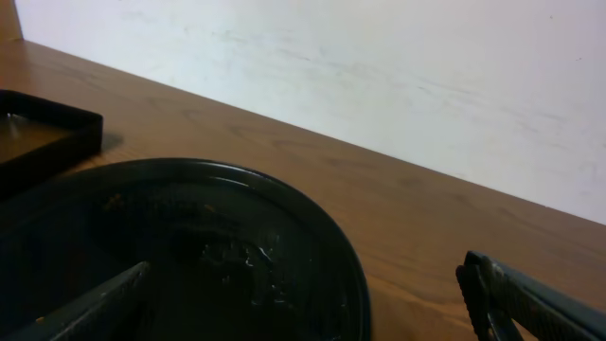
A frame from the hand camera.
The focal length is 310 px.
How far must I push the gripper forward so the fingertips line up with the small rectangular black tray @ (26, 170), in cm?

About 22.5 cm.

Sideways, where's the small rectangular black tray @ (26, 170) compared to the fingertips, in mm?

For the small rectangular black tray @ (26, 170): 299 mm to the left.

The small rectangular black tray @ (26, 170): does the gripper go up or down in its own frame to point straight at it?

In the gripper frame, pointing straight at the small rectangular black tray @ (26, 170) requires the gripper to move down.

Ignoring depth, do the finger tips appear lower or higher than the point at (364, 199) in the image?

In the image, the finger tips appear lower than the point at (364, 199).

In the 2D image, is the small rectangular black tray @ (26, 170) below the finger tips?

No.

